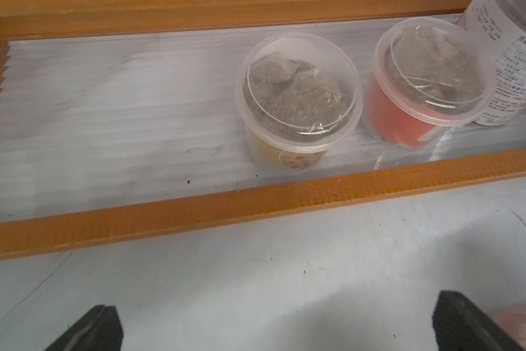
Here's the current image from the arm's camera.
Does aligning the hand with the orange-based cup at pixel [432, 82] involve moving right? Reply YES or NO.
YES.
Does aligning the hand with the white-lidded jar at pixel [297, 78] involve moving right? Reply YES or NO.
YES.
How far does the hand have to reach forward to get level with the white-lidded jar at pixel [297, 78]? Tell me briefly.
Approximately 127mm.
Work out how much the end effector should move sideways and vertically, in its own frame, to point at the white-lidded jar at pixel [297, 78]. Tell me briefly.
The gripper should go 27mm right and 29mm up.
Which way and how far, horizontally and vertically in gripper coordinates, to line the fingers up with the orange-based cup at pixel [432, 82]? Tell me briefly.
It's 113mm right and 25mm up.
